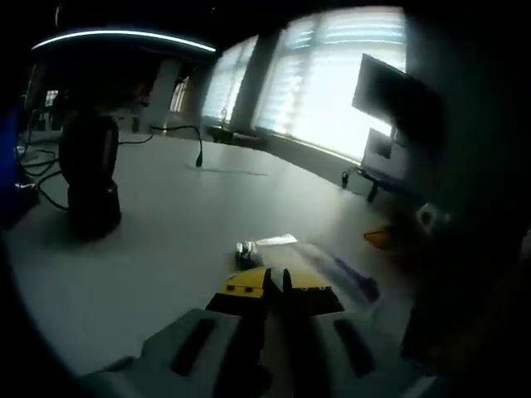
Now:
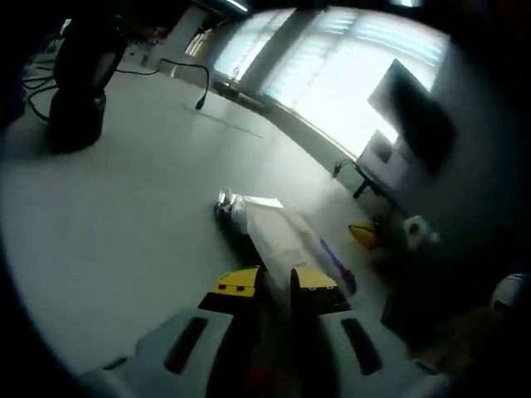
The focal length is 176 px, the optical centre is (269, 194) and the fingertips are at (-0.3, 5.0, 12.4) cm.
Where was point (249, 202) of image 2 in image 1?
[263, 245]
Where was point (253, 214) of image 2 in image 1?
[267, 254]
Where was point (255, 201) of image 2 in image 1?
[269, 243]
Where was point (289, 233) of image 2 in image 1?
[302, 263]
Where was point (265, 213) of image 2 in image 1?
[280, 250]
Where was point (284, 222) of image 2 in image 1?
[298, 254]
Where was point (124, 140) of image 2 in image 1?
[143, 216]
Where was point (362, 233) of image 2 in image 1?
[377, 238]
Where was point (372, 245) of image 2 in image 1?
[389, 248]
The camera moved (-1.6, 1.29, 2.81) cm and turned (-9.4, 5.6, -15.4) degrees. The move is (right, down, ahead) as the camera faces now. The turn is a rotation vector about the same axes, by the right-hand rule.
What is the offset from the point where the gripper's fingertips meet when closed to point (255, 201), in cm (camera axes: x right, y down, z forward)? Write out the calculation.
Match in image 1: (269, 243)
Lens distortion: too large to triangulate
Depth ≈ 21.4 cm
Right of the camera = (x - centre x) · depth / focal length = (255 - 269) · 21.4 / 176 = -1.7 cm
Down from the camera = (y - centre y) · depth / focal length = (201 - 194) · 21.4 / 176 = 0.9 cm
From the fingertips = (right, down, depth) - fingertips = (-1.7, 0.9, 21.4) - (-0.3, 5.0, 12.4) = (-1.4, -4.1, 9.0) cm
Between the fingers? no
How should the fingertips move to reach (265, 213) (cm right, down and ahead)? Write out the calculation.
Match in image 1: (280, 250)
Lens distortion: too large to triangulate
Depth ≈ 20.1 cm
Right of the camera = (x - centre x) · depth / focal length = (265 - 269) · 20.1 / 176 = -0.5 cm
Down from the camera = (y - centre y) · depth / focal length = (213 - 194) · 20.1 / 176 = 2.2 cm
From the fingertips = (right, down, depth) - fingertips = (-0.5, 2.2, 20.1) - (-0.3, 5.0, 12.4) = (-0.2, -2.8, 7.7) cm
Between the fingers? no
